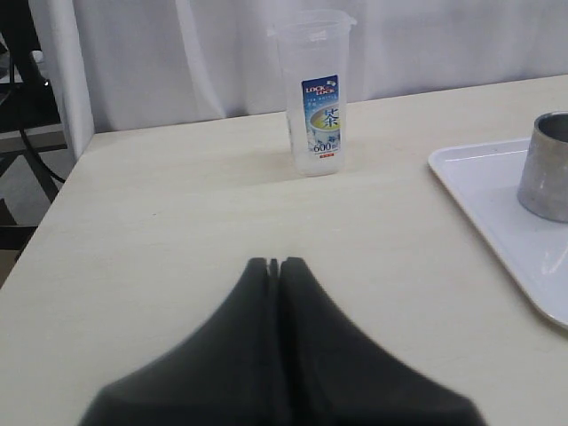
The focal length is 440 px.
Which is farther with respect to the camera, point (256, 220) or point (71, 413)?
point (256, 220)

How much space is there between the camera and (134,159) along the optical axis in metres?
0.591

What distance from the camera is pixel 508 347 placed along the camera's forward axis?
30.1 centimetres

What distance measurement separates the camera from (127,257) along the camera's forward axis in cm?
42.2

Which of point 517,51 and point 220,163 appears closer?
point 220,163

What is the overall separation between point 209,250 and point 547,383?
0.924 feet

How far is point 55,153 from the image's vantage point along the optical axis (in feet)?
2.514

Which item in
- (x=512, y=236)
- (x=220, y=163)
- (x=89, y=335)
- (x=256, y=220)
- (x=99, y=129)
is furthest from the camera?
(x=99, y=129)

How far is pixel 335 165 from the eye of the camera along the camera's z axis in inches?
19.94

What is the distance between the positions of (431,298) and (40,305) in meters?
0.327

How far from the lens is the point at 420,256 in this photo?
0.382 meters

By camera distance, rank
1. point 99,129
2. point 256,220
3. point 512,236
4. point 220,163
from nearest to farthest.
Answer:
point 512,236, point 256,220, point 220,163, point 99,129

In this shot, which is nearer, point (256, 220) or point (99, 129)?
point (256, 220)

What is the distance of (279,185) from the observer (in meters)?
0.502

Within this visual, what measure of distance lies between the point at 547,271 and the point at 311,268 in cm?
18.9

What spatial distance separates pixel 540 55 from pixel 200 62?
1.695 feet

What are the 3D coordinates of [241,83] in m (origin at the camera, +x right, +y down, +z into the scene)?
(-0.060, -0.162, 0.650)

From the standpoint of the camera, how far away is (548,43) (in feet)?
2.190

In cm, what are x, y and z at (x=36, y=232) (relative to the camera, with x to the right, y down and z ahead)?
(-26.3, 4.2, 47.2)

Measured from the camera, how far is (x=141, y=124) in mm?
670

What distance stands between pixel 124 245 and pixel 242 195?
13.4 centimetres

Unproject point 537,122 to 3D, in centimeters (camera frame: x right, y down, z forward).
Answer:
(23.4, -6.5, 40.5)

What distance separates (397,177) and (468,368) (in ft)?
0.792
